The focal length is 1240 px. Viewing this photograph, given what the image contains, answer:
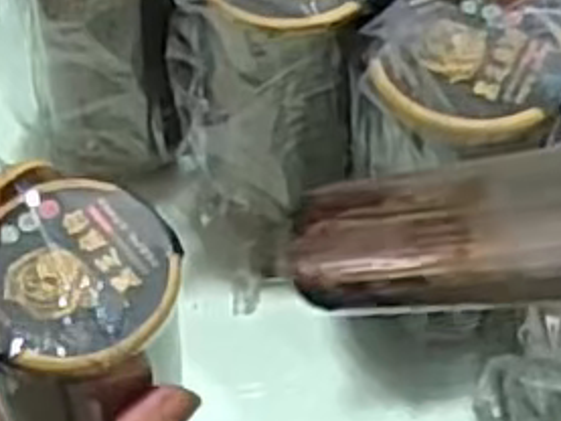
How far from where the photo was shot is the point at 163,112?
50.9 centimetres

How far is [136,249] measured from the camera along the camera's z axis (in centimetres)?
37.5

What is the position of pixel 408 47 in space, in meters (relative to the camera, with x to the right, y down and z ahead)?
(0.043, -0.056, 0.427)

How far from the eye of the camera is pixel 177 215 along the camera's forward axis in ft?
1.766

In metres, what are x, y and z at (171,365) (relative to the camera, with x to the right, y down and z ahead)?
(-0.044, 0.062, 0.496)

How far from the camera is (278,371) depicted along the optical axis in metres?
0.500

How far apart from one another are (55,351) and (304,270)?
0.319 feet

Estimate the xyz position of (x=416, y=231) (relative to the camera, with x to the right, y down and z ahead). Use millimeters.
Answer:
(29, 4, 271)

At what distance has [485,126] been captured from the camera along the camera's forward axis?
40.0 centimetres

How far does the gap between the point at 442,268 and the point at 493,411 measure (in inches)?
9.43

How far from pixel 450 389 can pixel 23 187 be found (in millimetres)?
202

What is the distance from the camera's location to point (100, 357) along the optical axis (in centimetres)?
35.4

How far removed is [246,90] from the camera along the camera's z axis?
0.459 meters

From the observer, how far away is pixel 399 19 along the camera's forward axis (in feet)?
1.439

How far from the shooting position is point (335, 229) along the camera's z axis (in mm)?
290
